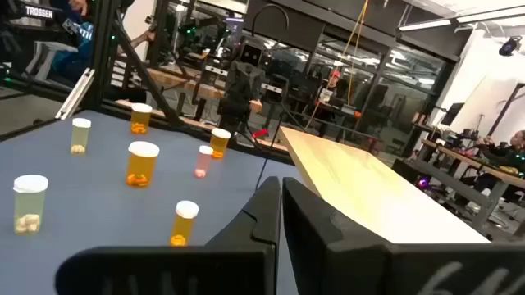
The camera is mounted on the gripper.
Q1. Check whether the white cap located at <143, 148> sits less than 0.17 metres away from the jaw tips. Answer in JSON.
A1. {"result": false}

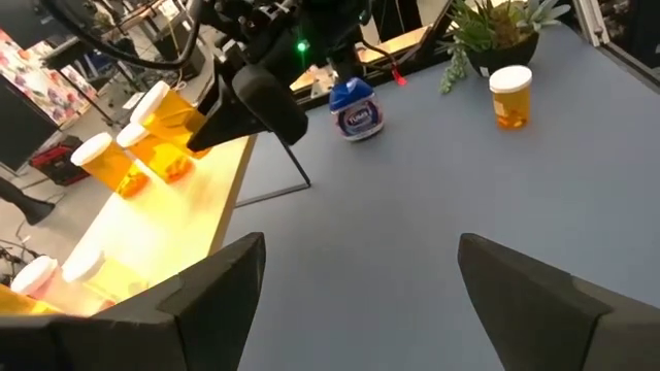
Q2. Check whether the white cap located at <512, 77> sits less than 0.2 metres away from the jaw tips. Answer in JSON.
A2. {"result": false}

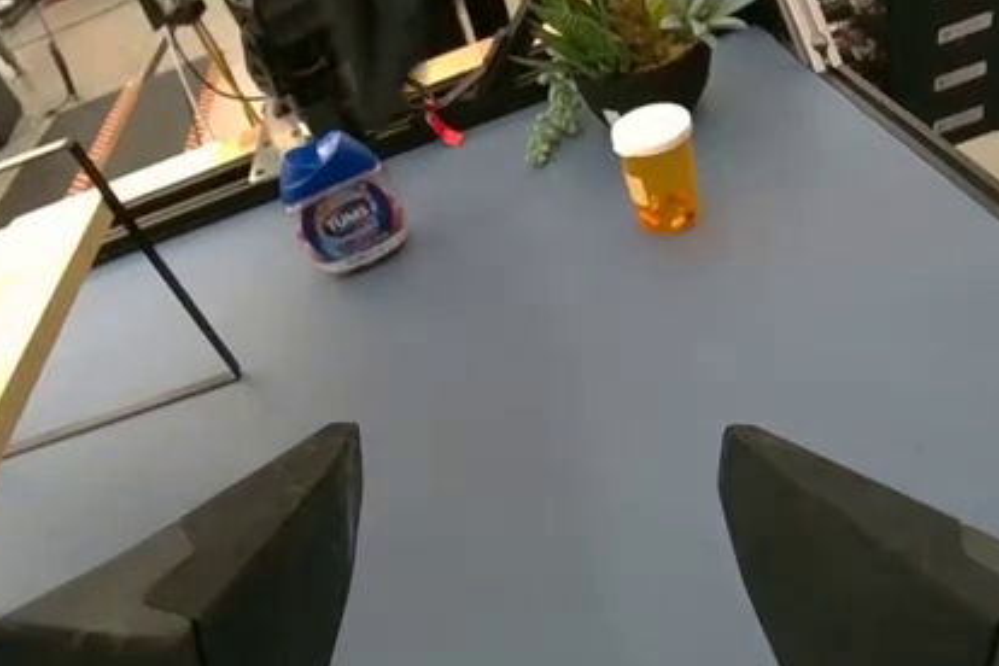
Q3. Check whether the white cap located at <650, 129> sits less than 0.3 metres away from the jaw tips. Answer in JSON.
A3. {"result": false}

